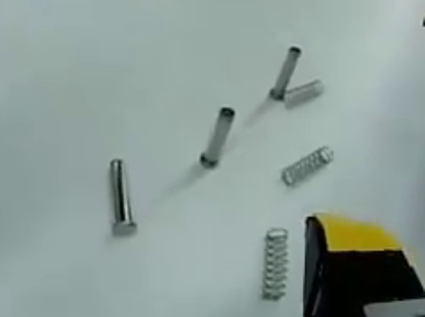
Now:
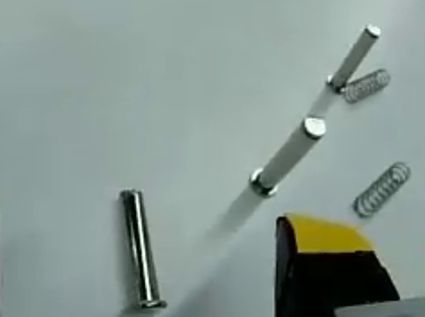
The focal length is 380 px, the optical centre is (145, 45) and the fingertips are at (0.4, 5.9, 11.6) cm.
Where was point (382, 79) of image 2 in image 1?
[318, 88]
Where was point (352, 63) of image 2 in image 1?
[286, 74]
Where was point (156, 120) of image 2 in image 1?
[138, 123]
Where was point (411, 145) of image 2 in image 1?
[347, 137]
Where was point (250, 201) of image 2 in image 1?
[200, 170]
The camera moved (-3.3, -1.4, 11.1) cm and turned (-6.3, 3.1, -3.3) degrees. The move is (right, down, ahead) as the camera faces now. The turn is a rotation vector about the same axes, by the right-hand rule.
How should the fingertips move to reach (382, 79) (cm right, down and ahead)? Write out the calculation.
Same point in image 1: (318, 88)
Lens distortion: too large to triangulate
Depth by eye: about 26.5 cm
Right of the camera: about 19.4 cm
Down from the camera: about 2.8 cm
Offset = (right, down, depth) - fingertips = (19.4, 2.8, 26.5) - (0.4, 5.9, 11.6) = (19.0, -3.1, 14.9) cm
Between the fingers? no
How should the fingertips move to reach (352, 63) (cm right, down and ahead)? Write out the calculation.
Same point in image 1: (286, 74)
Lens distortion: too large to triangulate
Depth by eye: about 23.7 cm
Right of the camera: about 14.5 cm
Down from the camera: about 1.3 cm
Offset = (right, down, depth) - fingertips = (14.5, 1.3, 23.7) - (0.4, 5.9, 11.6) = (14.1, -4.6, 12.1) cm
Between the fingers? no
